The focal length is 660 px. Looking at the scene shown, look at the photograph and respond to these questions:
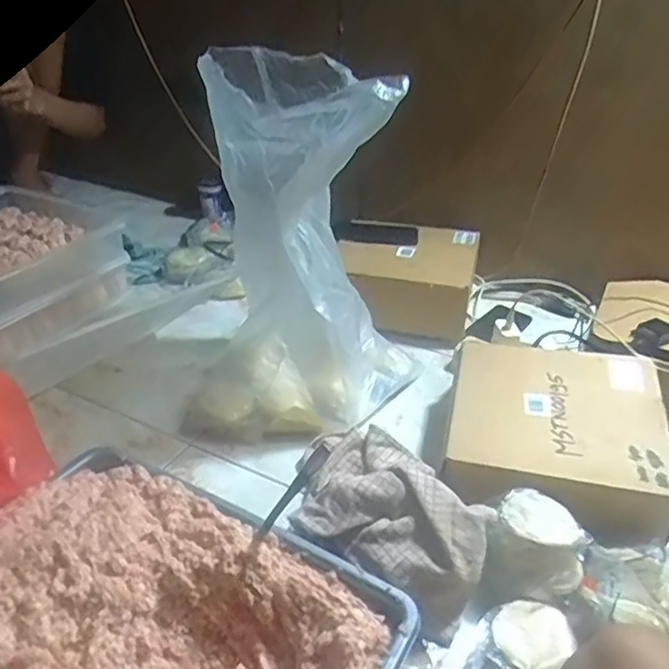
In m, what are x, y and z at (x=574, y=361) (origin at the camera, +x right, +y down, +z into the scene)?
(0.315, 0.036, 0.865)

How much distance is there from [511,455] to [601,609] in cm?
18.8

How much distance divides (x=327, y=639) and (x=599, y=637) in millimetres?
227

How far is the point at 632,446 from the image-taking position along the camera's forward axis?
2.497ft

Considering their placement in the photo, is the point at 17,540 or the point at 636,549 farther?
the point at 636,549

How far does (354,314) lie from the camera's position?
909 millimetres

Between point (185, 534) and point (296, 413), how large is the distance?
12.98 inches

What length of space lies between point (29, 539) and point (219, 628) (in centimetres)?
18.2

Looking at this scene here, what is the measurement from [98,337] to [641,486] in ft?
2.586

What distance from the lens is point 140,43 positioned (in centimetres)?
145.6

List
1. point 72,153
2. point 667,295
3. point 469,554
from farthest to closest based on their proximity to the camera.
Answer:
point 72,153, point 667,295, point 469,554

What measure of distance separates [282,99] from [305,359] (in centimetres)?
35.6

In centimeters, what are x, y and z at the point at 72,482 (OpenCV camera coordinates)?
(-25.8, 14.6, 65.0)

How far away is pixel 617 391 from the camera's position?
84.7 centimetres

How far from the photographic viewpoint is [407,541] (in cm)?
67.6

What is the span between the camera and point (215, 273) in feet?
4.014

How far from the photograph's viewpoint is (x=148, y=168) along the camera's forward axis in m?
1.659

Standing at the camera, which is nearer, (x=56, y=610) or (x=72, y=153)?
(x=56, y=610)

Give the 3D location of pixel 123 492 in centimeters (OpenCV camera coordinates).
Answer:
(-20.4, 15.3, 63.6)

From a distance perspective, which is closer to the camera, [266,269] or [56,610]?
[56,610]

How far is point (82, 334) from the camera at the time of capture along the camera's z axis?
40.41 inches

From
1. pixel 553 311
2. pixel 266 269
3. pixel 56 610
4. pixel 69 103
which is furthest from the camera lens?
pixel 69 103

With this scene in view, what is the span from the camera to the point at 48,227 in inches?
42.82
